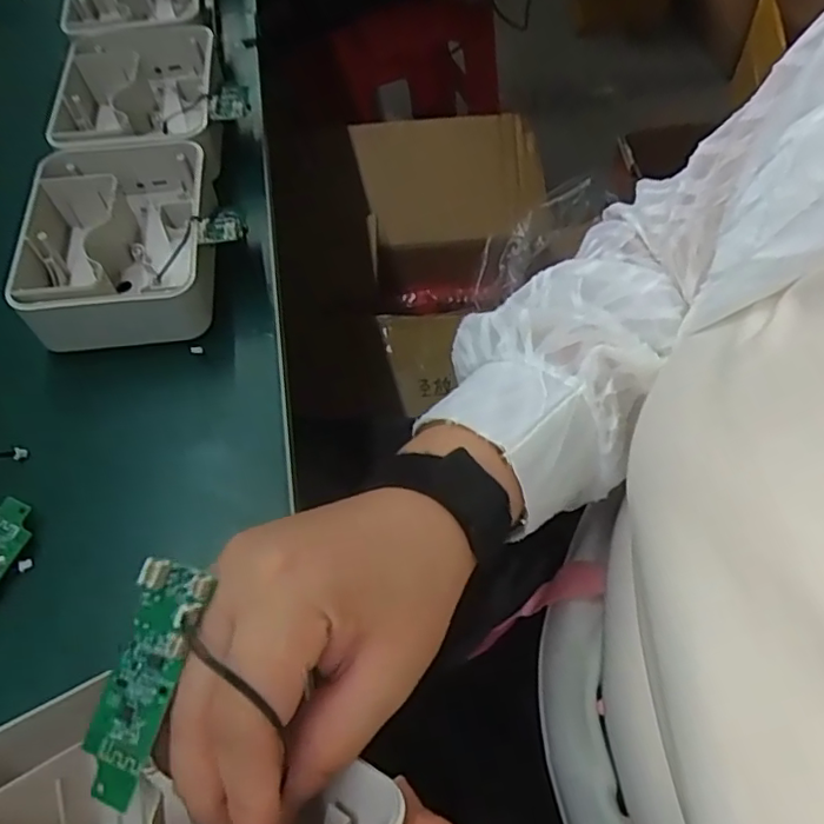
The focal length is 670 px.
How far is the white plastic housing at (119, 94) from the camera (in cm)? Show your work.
Edge pixels: (58, 89), (211, 78)
Physical size ≈ 10.4 cm
Apparent size = √((211 - 58)² + (89 - 78)²) = 153 px
Distance from the camera = focal length · physical size / apparent size = 670 · 10.4 / 153 = 45.5 cm
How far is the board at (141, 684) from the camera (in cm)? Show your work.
Edge pixels: (182, 564), (96, 800)
Physical size ≈ 7.7 cm
Apparent size = √((182 - 96)² + (800 - 564)²) = 251 px
Distance from the camera = focal length · physical size / apparent size = 670 · 7.7 / 251 = 20.6 cm
